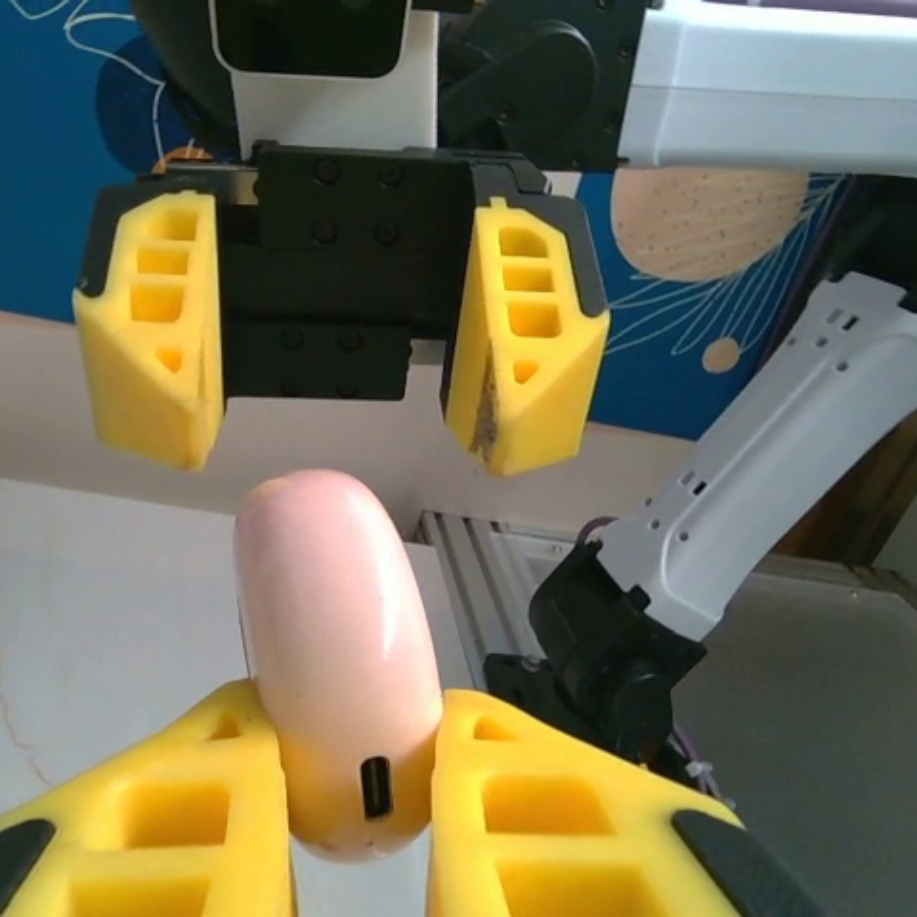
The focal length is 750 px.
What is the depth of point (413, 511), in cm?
75.8
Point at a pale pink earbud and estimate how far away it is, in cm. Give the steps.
Position in the image: (339, 644)
Opposite edges: (296, 475), (390, 851)
Apparent size = sqrt((390 - 296)**2 + (851 - 475)**2) = 388 px
True size ~ 4.3 cm
Distance = focal length * true size / apparent size = 750 * 4.3 / 388 = 8.3 cm
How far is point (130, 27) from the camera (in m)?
0.558
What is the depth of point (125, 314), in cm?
14.5
